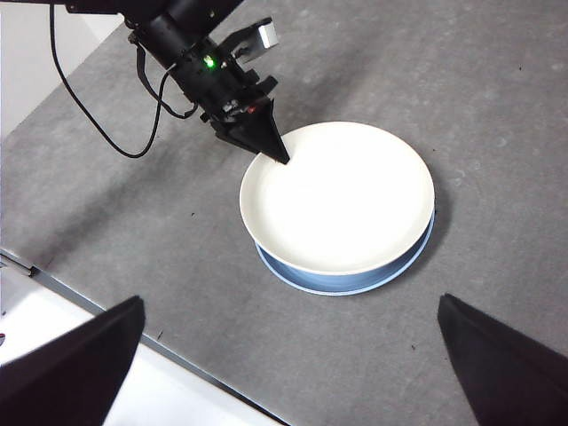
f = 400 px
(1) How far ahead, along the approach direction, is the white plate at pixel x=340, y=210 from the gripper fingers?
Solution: It's 0.309 m.
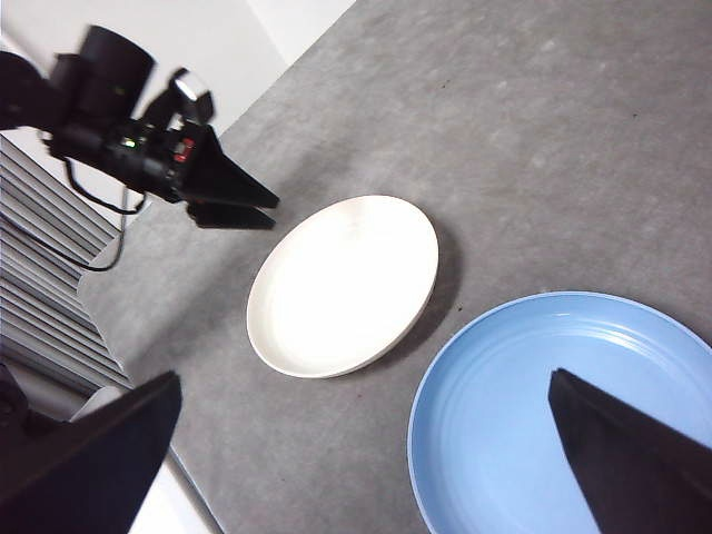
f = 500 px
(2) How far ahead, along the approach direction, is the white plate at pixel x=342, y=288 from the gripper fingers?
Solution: It's 0.335 m.
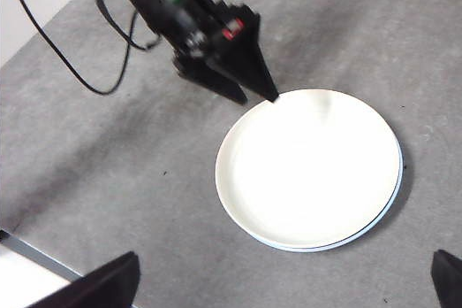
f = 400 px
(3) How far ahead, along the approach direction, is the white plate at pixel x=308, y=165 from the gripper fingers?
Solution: It's 0.334 m.
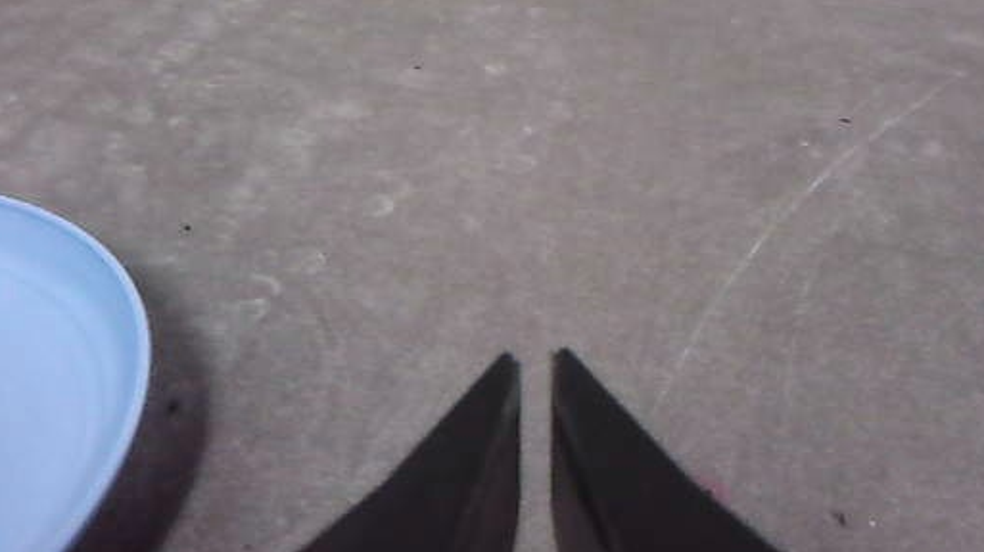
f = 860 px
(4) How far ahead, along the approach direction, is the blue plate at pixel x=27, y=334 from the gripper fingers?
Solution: It's 0.126 m.
